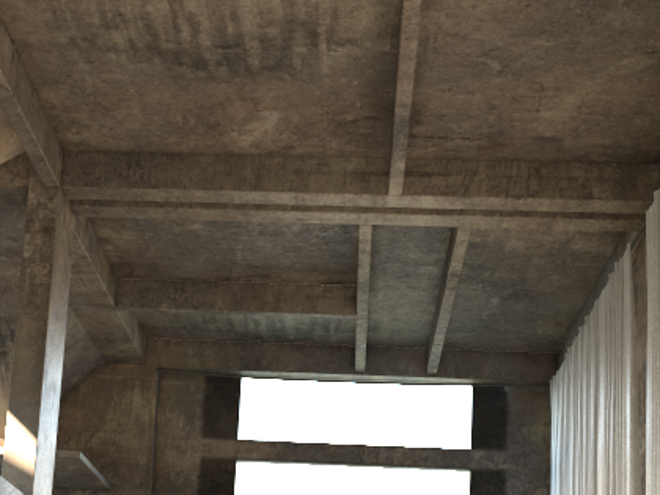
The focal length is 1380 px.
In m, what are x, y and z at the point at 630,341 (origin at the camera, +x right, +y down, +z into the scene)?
(4.18, 1.34, 19.62)

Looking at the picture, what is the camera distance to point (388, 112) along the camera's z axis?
18.1 metres

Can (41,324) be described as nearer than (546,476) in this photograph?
Yes

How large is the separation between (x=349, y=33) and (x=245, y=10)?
1.24 m

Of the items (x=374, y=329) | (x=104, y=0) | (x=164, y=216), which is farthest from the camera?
(x=374, y=329)

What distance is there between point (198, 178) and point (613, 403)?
685 centimetres

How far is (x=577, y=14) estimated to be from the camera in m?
15.8

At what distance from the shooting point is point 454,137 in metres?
18.7

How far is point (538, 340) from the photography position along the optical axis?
27.1 m

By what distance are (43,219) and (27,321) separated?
4.85 ft

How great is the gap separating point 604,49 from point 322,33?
318cm

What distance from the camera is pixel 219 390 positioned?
28.0 metres

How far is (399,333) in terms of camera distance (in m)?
27.1

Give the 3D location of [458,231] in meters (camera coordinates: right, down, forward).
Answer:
(1.83, -0.19, 20.42)

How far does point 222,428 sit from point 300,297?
465 cm

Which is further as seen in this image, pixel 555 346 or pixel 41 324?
pixel 555 346

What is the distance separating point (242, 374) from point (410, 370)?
3.41m

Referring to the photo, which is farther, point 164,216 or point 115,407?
point 115,407

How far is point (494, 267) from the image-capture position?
920 inches

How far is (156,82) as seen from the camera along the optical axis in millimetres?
17519

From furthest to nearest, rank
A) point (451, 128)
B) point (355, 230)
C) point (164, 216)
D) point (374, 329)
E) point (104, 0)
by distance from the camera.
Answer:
point (374, 329) → point (355, 230) → point (164, 216) → point (451, 128) → point (104, 0)

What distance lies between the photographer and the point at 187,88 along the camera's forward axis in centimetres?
1766

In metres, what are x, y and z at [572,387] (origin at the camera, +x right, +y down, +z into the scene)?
(4.21, 2.45, 24.30)
